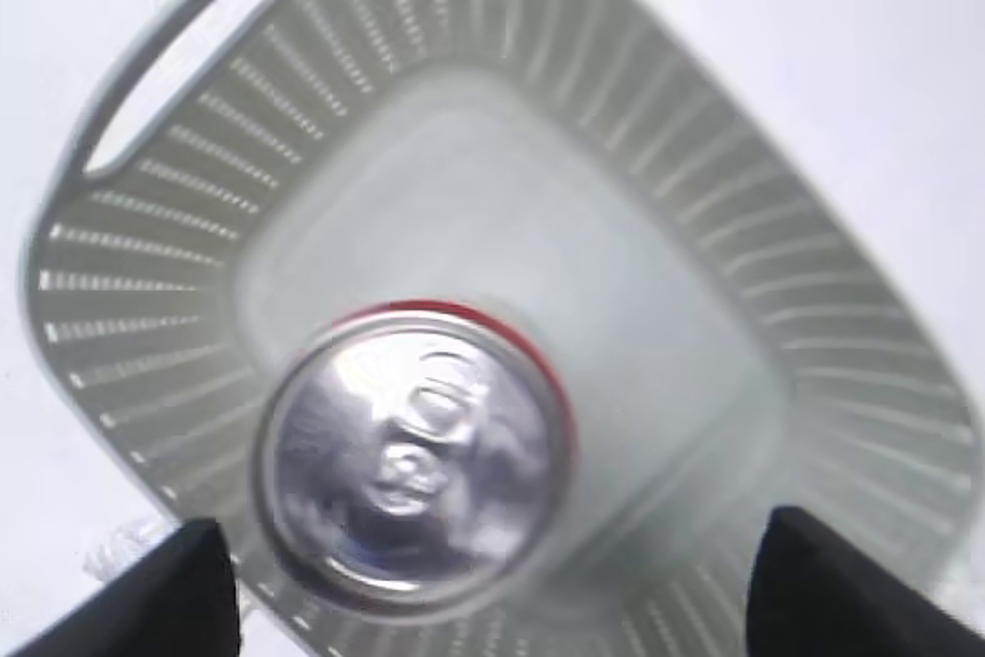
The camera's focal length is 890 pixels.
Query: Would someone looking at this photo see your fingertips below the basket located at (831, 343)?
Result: yes
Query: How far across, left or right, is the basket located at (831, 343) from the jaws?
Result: right by 9.1 cm
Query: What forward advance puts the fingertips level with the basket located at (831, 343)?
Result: 12.3 cm
